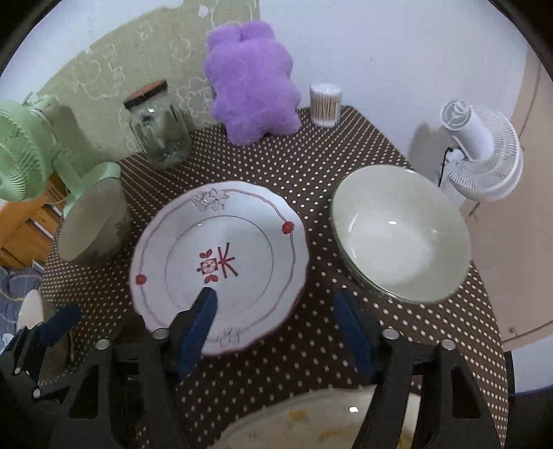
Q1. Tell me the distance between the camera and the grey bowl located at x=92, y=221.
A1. 215 mm.

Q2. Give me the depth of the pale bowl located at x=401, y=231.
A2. 180 mm.

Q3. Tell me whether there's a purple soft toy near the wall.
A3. Yes, there is.

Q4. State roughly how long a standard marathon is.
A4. About 42 kilometres

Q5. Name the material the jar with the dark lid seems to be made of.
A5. Clear glass

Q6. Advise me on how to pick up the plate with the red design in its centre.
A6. Grip it gently by the rim and keep it level.

